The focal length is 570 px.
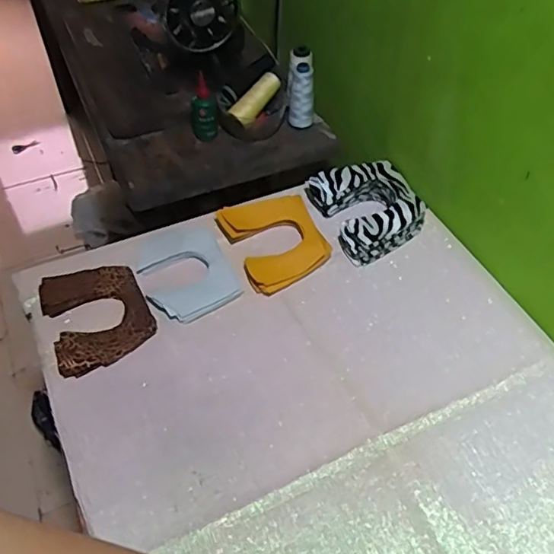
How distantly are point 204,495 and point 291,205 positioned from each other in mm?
440

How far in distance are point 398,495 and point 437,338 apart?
22.0 centimetres

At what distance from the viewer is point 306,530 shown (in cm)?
58.6

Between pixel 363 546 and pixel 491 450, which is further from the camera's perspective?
pixel 491 450

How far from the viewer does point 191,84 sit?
3.419 feet

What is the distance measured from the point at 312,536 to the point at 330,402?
0.154 metres

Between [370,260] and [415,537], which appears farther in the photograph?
[370,260]

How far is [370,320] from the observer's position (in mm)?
761

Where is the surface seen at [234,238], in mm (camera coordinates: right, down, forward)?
(-62, -57, 838)

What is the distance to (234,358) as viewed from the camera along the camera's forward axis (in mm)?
712

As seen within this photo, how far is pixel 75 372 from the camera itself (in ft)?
2.296

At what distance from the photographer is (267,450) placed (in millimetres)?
640

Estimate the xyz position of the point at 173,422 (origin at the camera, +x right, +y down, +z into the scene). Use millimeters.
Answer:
(-119, 169, 659)

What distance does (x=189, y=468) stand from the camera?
2.064ft

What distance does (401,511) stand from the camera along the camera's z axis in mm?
595

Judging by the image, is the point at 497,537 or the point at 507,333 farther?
the point at 507,333

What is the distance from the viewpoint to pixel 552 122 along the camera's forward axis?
2.107 ft

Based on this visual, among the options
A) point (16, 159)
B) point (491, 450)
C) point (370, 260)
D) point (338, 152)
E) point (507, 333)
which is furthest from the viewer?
point (16, 159)

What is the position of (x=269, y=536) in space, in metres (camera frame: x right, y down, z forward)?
(-0.007, 0.265, 0.580)

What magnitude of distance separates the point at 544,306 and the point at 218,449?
458mm

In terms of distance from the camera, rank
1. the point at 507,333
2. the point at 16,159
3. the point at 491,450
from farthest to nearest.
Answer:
the point at 16,159, the point at 507,333, the point at 491,450

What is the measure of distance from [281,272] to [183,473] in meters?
0.305

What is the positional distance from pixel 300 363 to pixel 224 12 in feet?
2.220
